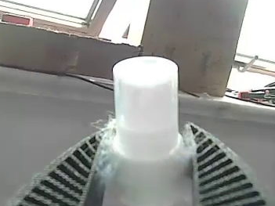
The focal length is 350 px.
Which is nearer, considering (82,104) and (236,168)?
(236,168)

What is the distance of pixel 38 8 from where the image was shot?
89.0cm

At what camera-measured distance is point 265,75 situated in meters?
1.239

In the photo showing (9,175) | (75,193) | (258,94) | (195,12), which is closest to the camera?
(75,193)

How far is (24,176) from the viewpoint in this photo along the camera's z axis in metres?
0.481

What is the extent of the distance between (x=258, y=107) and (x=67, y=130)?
34.1cm

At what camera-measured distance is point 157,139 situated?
11.5 centimetres

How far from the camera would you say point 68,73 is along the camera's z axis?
45.5 cm

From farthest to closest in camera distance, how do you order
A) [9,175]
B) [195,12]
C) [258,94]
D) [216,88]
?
1. [258,94]
2. [216,88]
3. [195,12]
4. [9,175]

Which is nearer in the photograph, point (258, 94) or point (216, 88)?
point (216, 88)

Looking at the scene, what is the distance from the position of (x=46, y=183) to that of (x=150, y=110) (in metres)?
0.038

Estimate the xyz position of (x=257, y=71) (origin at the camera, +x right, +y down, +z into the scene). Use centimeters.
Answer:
(41.0, -10.8, 121.4)

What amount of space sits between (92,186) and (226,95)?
0.581 m

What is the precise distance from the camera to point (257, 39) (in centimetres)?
113.8

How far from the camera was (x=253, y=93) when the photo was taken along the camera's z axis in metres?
0.695

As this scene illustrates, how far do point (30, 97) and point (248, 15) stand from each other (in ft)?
2.595

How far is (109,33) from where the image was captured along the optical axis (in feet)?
3.192

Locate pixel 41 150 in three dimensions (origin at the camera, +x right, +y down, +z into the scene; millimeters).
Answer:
(-131, 65, 484)

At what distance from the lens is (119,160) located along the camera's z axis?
0.120 metres

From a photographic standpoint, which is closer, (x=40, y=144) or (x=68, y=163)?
(x=68, y=163)

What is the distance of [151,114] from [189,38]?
1.571 ft

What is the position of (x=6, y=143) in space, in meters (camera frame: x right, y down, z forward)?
(-0.171, 0.052, 0.460)
